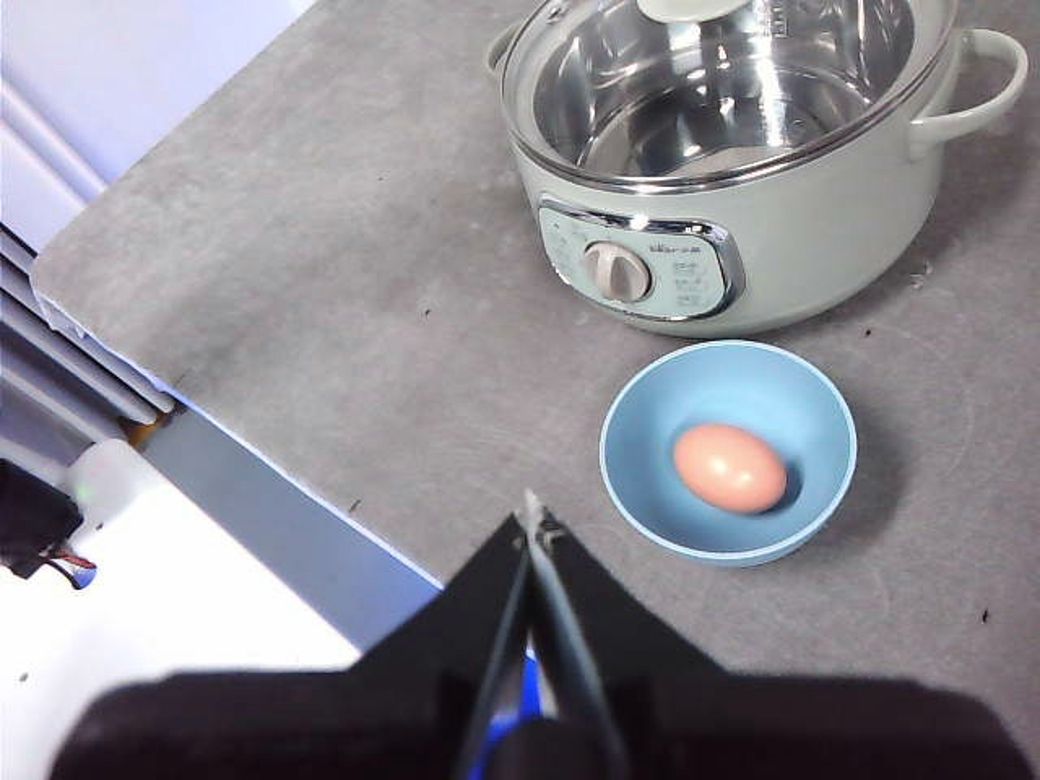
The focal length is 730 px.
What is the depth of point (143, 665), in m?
0.471
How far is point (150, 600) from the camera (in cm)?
50.1
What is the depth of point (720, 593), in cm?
37.3
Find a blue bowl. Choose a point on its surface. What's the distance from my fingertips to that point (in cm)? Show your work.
Where the fingertips would meet: at (532, 529), depth ≈ 13.4 cm
Blue bowl: at (670, 402), depth ≈ 40.4 cm
Forward = object depth − fingertip depth = 40.4 − 13.4 = 27.0 cm
Right of the fingertips ≈ 7.6 cm
Down from the fingertips ≈ -1.8 cm
Total distance = √(forward² + right² + down²) = √(27.0² + 7.6² + (-1.8)²) = 28.1 cm
